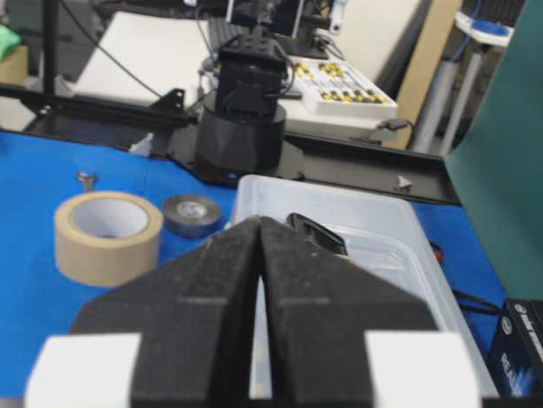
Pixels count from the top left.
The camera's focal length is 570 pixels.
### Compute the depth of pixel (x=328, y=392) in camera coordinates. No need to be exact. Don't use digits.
Seven centimetres

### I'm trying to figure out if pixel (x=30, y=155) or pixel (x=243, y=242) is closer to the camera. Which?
Pixel (x=243, y=242)

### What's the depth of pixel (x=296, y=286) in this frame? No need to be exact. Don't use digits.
Ten centimetres

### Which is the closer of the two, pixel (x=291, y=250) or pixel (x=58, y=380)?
Pixel (x=58, y=380)

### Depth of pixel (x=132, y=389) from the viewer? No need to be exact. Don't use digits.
Seven centimetres

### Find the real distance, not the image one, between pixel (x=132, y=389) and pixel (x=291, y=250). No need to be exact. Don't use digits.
Five centimetres

